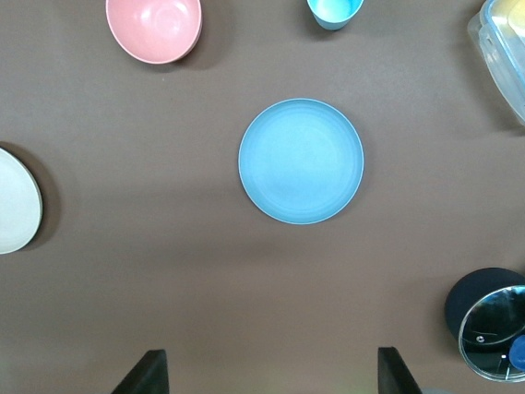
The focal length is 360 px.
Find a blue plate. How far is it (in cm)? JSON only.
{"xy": [301, 161], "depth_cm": 58.9}
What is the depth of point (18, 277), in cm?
67.4
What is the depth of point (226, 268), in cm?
64.6
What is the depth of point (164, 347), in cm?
69.3
